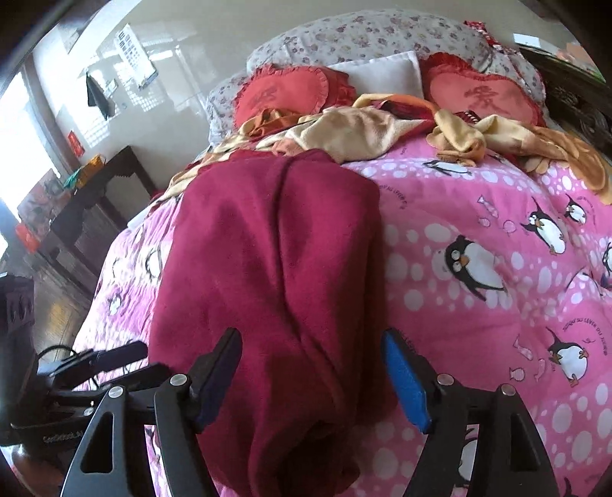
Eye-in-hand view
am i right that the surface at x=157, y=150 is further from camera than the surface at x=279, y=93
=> Yep
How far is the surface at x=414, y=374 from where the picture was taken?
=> By my estimate, the surface at x=414, y=374 is 7.4 centimeters from the camera.
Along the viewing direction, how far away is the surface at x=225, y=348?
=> The range from the camera to the surface at x=225, y=348 is 9.1 centimeters.
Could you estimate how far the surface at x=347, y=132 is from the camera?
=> The surface at x=347, y=132 is at a depth of 26.7 centimeters.
